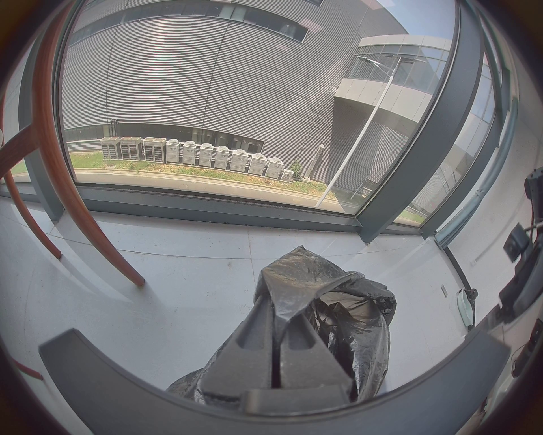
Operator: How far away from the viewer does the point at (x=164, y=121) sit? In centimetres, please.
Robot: approx. 31.5cm
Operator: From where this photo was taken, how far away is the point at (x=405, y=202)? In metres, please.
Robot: approx. 0.551m
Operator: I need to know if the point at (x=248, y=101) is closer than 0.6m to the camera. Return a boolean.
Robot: true
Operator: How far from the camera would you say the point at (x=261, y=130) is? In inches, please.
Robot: approx. 16.0in
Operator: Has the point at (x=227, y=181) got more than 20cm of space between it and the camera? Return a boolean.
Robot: true
